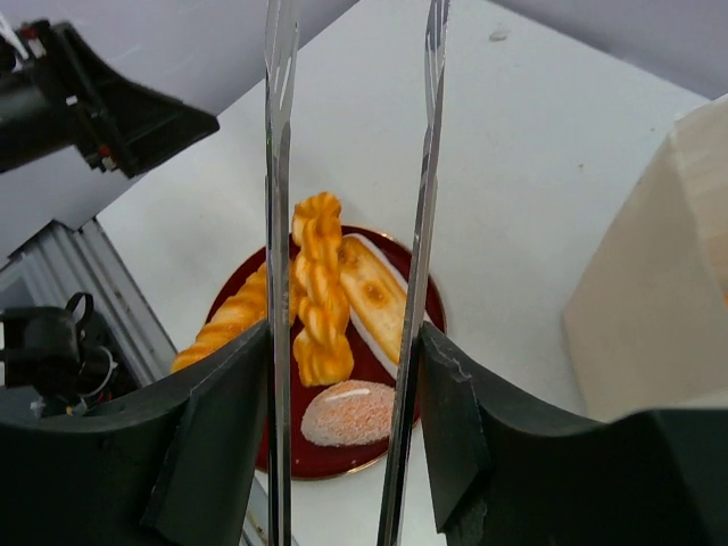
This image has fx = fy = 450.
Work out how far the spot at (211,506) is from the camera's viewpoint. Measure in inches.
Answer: around 3.5 inches
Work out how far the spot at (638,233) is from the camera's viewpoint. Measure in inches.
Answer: around 10.1 inches
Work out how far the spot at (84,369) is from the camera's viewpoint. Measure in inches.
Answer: around 21.1 inches
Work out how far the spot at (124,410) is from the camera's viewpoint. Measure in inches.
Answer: around 2.9 inches
